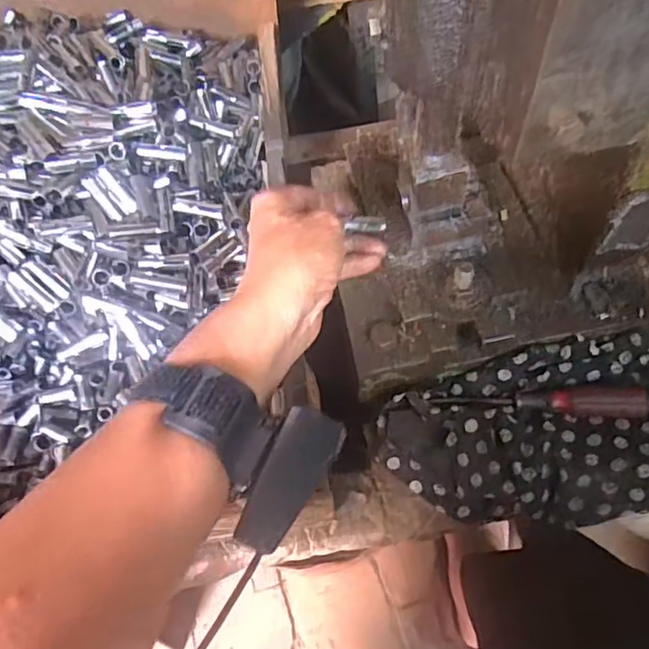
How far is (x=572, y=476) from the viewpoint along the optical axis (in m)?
0.381

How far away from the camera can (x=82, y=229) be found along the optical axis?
0.433m

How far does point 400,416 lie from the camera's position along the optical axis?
1.348 feet

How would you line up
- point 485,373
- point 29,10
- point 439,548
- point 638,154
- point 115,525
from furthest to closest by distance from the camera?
1. point 439,548
2. point 29,10
3. point 485,373
4. point 638,154
5. point 115,525

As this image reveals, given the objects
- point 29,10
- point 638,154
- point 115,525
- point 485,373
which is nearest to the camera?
point 115,525

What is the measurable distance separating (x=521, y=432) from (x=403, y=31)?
0.858ft

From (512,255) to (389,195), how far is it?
103mm

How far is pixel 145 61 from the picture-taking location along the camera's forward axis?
0.494 m

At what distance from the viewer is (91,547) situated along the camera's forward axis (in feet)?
0.707

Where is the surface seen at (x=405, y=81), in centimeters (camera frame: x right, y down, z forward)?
(4.3, -12.9, 30.6)

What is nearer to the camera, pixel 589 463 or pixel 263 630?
pixel 589 463

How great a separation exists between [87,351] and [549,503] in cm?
34.4

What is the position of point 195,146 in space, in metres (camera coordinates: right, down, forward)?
(-0.103, -0.142, 0.460)

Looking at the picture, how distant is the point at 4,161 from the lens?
0.440 metres

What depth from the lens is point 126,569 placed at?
223 mm

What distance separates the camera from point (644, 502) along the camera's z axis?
37.1 centimetres

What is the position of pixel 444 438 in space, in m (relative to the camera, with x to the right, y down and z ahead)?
(0.083, 0.079, 0.399)

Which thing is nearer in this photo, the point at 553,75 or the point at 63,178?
the point at 553,75

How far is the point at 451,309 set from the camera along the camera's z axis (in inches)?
15.71

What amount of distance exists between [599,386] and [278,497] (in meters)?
0.252

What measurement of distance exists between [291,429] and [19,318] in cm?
27.2

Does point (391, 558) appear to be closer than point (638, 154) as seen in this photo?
No
